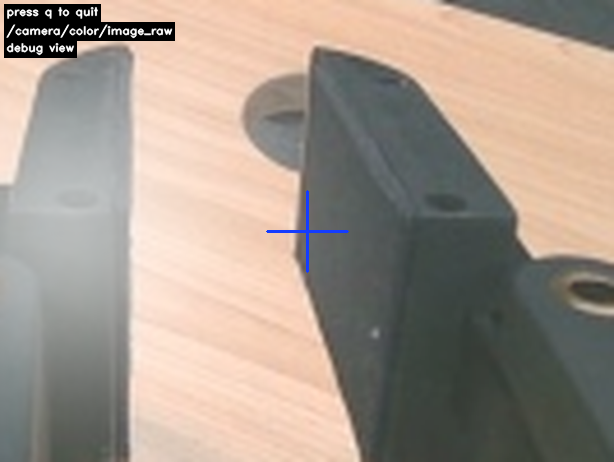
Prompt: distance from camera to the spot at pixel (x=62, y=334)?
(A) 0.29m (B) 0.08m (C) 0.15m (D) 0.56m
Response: (B) 0.08m

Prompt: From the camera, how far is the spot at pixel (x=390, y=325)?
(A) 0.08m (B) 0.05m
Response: (A) 0.08m

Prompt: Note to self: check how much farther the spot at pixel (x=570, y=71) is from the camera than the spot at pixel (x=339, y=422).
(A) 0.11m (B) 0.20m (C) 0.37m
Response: (A) 0.11m

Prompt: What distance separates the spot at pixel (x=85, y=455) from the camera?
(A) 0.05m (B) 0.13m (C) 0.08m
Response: (C) 0.08m

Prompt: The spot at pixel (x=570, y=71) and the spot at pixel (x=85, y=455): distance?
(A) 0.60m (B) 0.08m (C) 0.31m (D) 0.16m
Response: (C) 0.31m

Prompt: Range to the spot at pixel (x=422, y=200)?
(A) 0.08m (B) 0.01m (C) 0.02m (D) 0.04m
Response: (A) 0.08m

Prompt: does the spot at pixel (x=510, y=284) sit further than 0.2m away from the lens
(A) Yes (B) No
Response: (B) No

